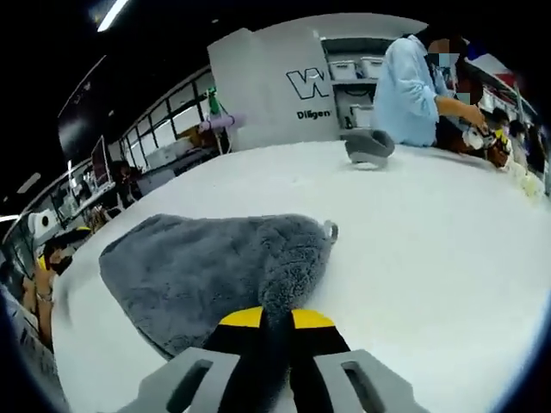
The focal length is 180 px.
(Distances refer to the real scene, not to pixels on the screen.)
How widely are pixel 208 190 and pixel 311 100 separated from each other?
231.6cm

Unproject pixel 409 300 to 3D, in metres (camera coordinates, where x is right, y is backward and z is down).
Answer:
(0.119, -0.119, 0.071)

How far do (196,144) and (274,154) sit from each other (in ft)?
7.095

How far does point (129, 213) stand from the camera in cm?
51.4

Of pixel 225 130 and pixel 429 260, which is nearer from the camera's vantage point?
pixel 429 260

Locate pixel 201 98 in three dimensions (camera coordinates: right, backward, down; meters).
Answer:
(-1.508, -2.810, -2.483)

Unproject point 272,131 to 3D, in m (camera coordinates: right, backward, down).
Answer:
(-0.062, -2.367, -1.293)

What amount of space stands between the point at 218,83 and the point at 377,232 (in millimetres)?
2949

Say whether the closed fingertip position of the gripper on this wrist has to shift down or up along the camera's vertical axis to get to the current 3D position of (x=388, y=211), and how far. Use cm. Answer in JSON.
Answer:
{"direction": "up", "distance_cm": 7.1}

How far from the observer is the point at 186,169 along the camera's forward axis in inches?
81.13

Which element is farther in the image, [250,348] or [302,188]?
[302,188]

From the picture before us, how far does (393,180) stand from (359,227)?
7.93 inches

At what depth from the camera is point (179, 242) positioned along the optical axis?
8.88 inches

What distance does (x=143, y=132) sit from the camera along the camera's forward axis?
12.204 ft

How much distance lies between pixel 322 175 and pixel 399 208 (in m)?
0.213

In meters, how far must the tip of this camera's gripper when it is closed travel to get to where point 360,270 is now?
0.082

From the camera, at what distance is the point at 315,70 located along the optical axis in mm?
1761

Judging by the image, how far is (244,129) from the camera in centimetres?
237.0

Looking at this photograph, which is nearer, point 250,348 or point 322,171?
point 250,348

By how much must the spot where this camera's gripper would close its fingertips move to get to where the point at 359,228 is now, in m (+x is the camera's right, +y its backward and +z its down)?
(0.097, -0.093, -0.046)

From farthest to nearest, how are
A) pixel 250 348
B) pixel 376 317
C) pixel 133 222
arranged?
pixel 133 222 > pixel 376 317 > pixel 250 348

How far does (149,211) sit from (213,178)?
24.6 cm

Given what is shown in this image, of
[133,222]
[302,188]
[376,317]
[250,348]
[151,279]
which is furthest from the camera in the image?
[133,222]

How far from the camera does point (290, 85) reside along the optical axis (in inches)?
78.12

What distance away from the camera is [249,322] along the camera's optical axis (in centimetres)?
8.6

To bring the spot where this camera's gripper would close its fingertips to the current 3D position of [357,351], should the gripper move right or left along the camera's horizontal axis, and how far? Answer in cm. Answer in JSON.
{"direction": "right", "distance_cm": 2.3}

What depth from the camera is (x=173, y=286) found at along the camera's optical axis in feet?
0.530
